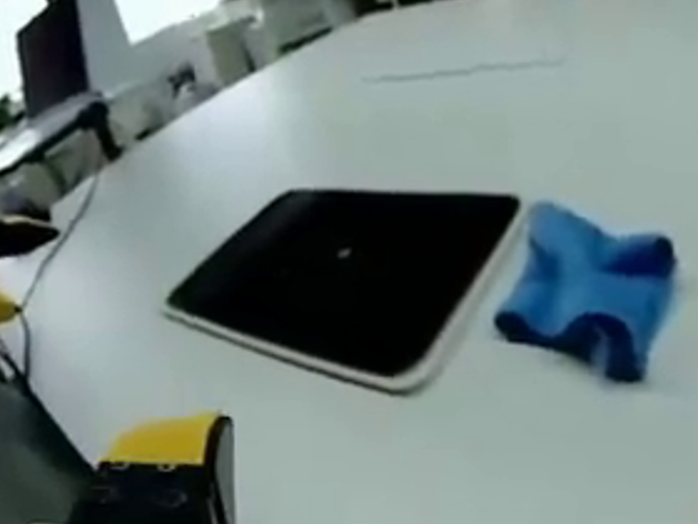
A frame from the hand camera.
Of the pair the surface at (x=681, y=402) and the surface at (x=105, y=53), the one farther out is the surface at (x=105, y=53).
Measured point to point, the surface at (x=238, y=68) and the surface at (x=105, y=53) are 57.2 inches apart.
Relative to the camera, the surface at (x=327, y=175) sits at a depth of 19.0 inches.
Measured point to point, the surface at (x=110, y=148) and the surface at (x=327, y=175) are 35.1 inches apart.
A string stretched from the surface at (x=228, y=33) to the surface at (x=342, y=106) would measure 168.8 inches.
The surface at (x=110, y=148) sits 45.4 inches from the camera.
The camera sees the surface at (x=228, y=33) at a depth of 172.2 inches.
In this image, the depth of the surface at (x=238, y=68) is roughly 178.9 inches.
